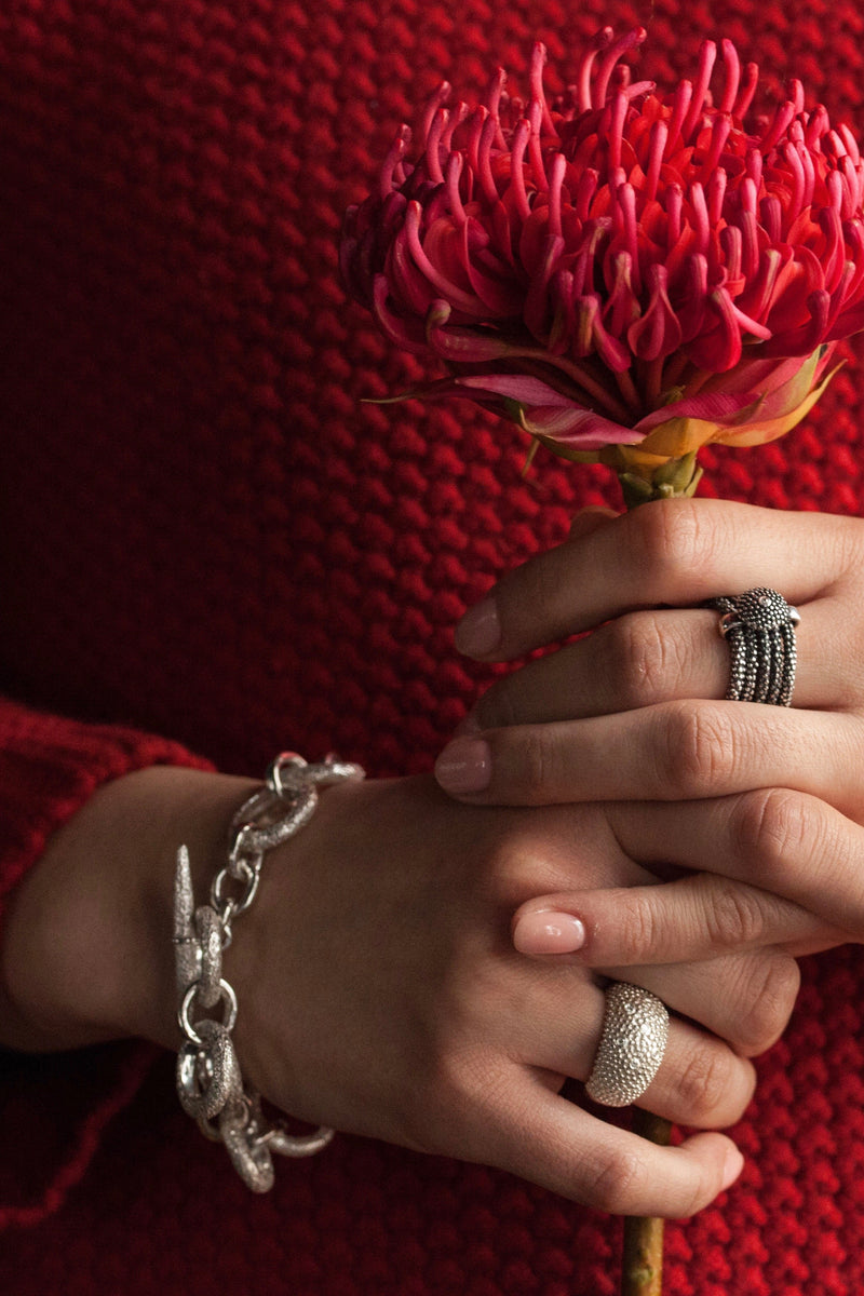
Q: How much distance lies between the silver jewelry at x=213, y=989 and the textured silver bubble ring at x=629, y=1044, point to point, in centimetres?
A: The distance is about 8.3 cm.
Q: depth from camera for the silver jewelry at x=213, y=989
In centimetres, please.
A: It's roughly 34.6 cm from the lens.
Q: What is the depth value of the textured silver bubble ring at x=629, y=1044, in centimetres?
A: 31.8 cm.
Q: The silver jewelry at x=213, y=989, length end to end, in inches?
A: About 3.3 in.
